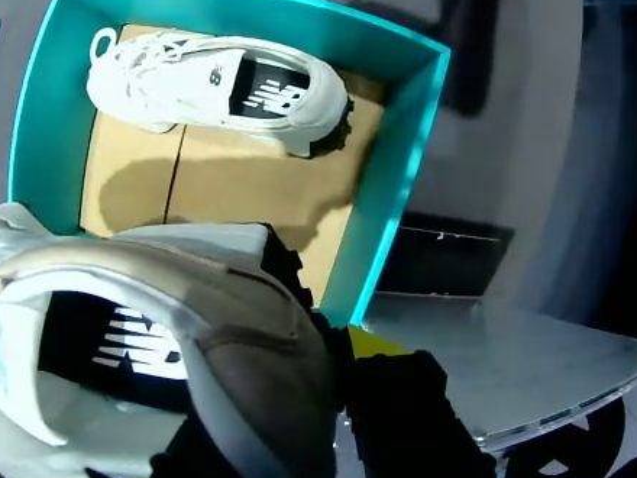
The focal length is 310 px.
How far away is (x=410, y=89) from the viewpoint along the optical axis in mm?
229

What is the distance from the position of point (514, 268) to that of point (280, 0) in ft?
1.416

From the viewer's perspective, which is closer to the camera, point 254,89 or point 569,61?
point 254,89

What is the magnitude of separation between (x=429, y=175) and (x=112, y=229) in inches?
16.06

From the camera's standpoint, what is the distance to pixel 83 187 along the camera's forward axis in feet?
1.063

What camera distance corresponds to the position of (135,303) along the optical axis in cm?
7.0

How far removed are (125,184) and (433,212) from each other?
383 millimetres

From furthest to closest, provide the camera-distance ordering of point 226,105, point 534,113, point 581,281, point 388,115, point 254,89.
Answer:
point 581,281
point 534,113
point 388,115
point 254,89
point 226,105

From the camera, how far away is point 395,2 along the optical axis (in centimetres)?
27.0

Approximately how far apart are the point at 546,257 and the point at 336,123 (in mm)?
384

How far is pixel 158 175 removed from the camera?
323 mm

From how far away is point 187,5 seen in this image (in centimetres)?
19.2

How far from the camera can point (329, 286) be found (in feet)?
1.141

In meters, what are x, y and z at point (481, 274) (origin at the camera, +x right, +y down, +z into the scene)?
(0.222, 0.052, 0.377)

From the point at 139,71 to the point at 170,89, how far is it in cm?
4.6

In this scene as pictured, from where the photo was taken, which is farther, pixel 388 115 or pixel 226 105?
pixel 388 115

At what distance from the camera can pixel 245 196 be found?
333 millimetres

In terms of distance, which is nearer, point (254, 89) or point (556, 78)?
point (254, 89)

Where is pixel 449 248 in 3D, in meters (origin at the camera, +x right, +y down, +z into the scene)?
(0.165, 0.014, 0.364)

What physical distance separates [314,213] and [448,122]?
18.9 centimetres

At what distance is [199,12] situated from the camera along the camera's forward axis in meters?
0.209

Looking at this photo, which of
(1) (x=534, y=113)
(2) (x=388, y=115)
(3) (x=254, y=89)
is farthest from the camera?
(1) (x=534, y=113)

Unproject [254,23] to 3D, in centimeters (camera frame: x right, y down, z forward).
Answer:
(-6.1, -18.9, 22.0)
